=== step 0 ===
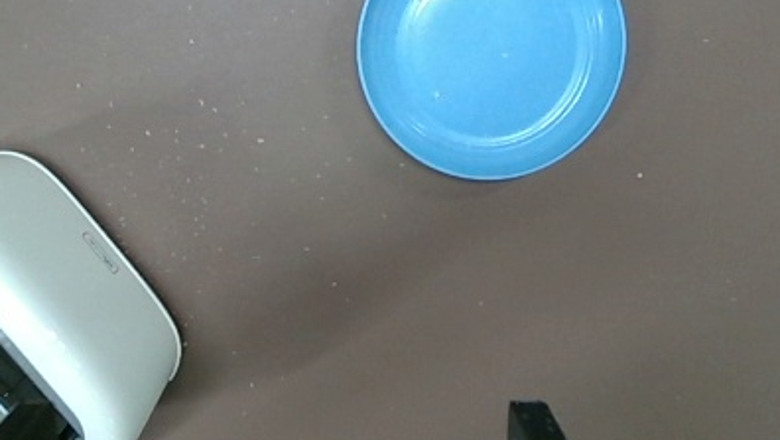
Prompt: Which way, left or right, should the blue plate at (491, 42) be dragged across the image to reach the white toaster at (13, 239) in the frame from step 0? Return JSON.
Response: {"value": "left"}

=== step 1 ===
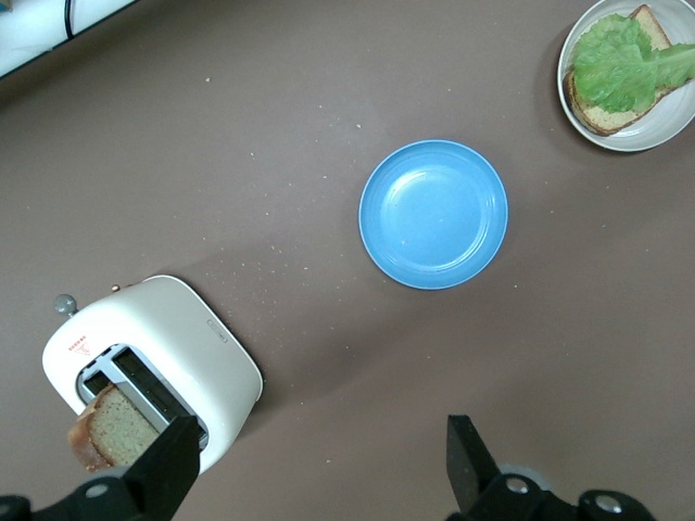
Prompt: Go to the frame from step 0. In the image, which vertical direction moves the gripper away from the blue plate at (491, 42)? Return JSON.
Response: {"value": "down"}

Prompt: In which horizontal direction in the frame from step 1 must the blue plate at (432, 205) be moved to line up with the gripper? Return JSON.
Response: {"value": "left"}

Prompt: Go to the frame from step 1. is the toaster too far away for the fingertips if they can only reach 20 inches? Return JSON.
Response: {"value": false}

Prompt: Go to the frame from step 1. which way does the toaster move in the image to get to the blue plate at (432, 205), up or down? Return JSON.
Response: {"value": "up"}

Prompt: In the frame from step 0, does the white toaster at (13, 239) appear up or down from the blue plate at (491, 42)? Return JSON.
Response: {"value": "down"}

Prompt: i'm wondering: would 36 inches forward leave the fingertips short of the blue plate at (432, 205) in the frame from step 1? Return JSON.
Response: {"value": false}

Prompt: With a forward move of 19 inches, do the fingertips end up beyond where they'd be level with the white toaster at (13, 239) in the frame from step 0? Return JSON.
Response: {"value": true}

